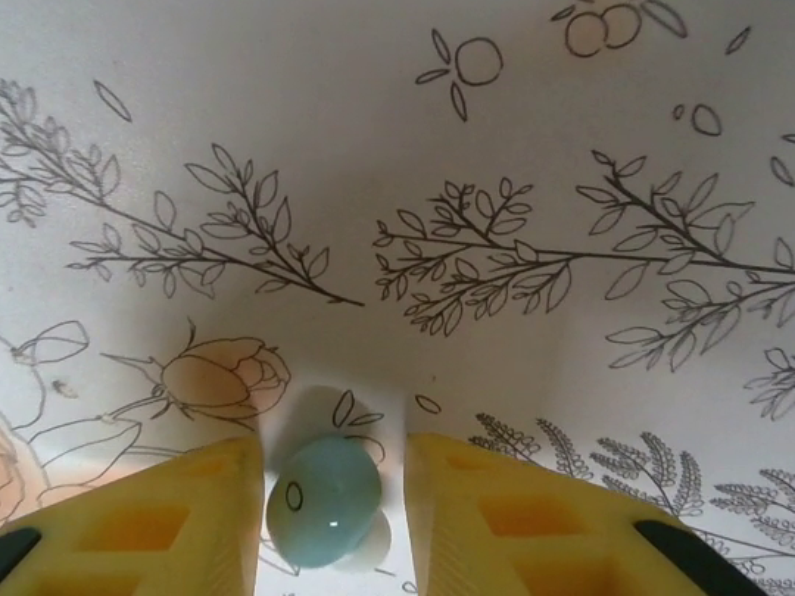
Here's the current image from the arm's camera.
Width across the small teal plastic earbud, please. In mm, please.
17 mm
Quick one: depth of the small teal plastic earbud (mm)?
88 mm
